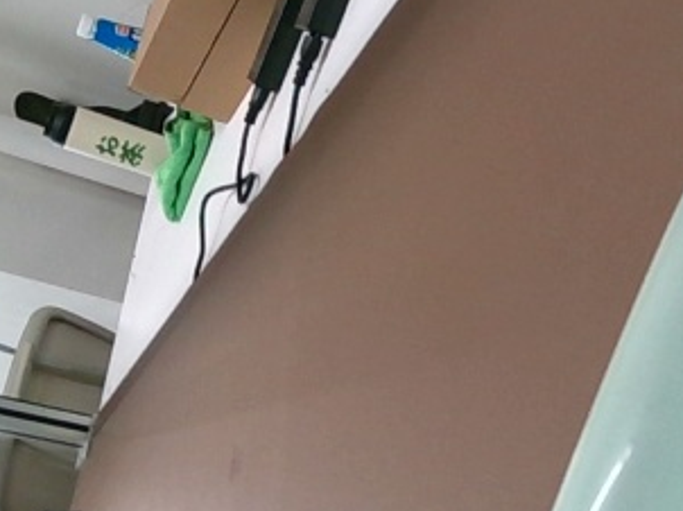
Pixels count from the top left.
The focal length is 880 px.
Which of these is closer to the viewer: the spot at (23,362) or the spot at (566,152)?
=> spot at (566,152)
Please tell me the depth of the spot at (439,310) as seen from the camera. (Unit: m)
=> 0.456
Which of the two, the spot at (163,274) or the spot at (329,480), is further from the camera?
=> spot at (163,274)
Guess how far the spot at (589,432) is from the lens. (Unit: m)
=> 0.146
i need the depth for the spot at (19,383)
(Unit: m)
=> 1.443
